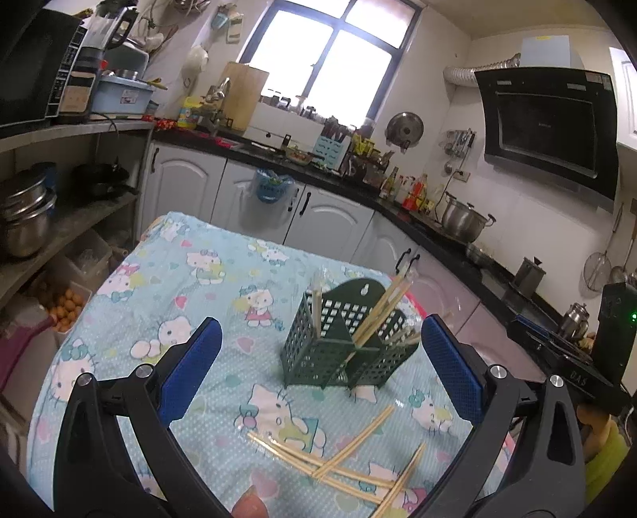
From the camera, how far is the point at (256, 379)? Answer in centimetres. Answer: ~29.8 cm
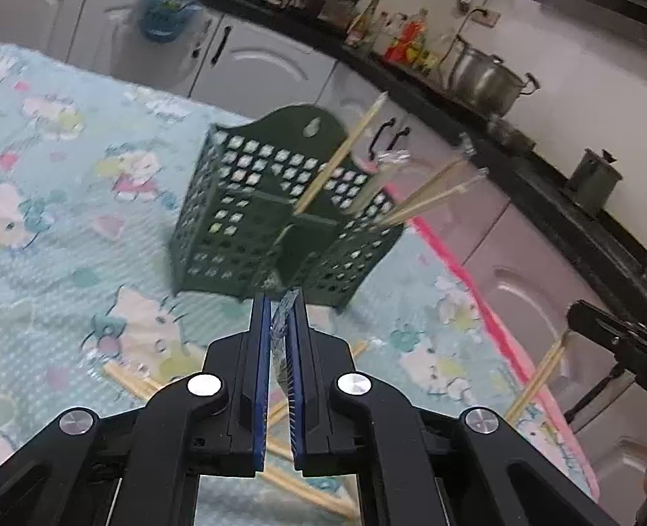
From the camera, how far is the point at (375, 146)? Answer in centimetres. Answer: ~102.0 cm
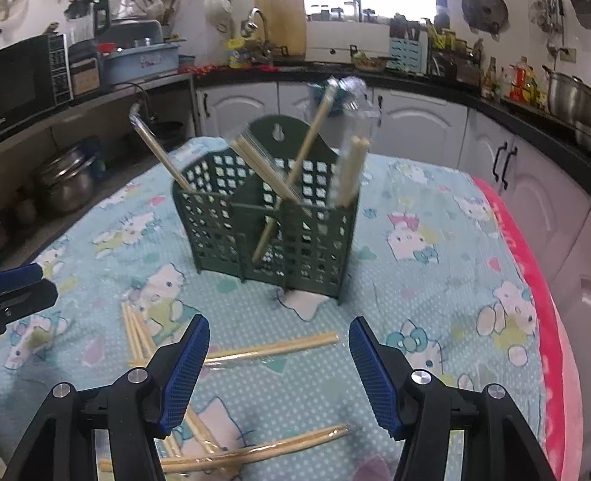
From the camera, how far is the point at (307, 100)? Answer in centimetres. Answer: ~107.5 cm
